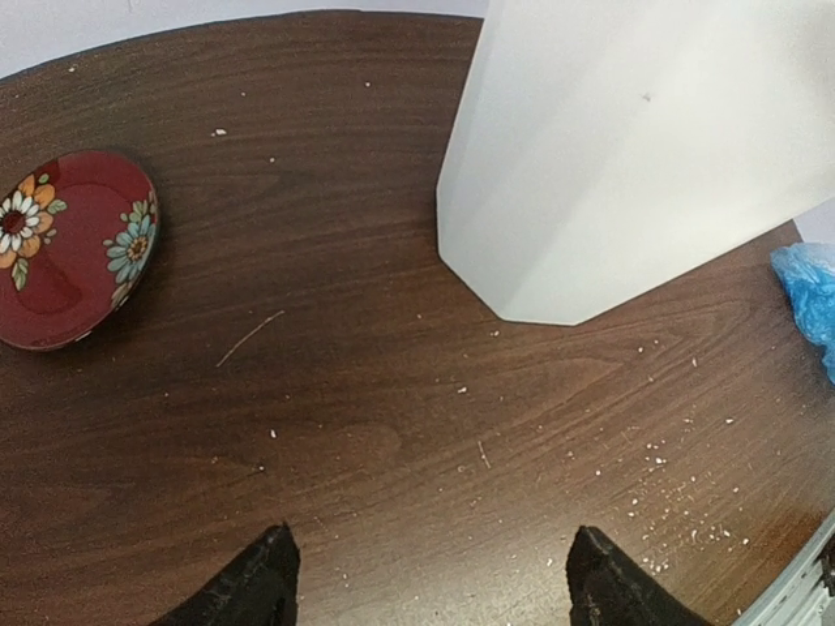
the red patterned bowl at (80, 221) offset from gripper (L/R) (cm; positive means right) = -25.4
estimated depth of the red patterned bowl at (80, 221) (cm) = 24.2
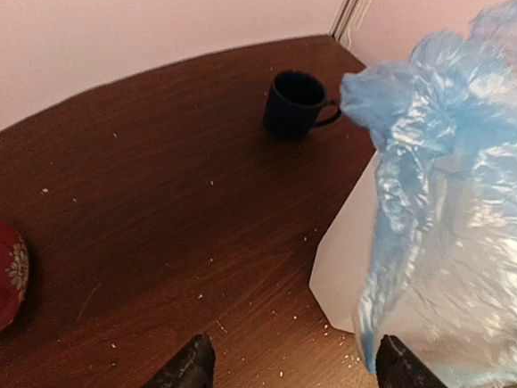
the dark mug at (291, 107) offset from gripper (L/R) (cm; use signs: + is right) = -0.6
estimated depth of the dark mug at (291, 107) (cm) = 42.4
